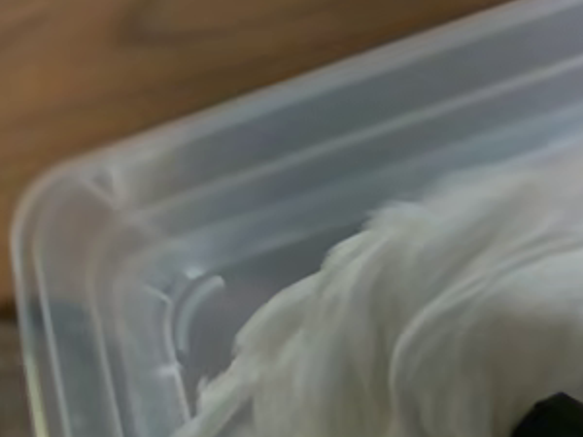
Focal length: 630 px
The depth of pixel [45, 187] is 15.7cm.
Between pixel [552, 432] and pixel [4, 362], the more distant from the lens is pixel [4, 362].
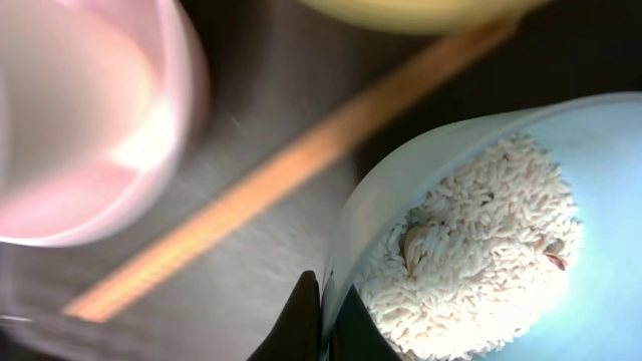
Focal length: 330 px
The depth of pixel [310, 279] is 8.6cm.
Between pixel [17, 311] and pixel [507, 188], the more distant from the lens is pixel [17, 311].
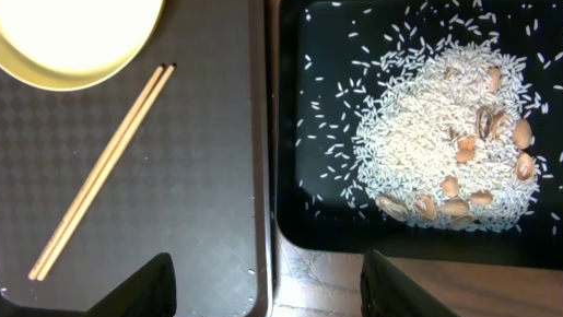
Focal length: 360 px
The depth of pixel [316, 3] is 26.0cm.
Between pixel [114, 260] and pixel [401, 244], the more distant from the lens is pixel [114, 260].
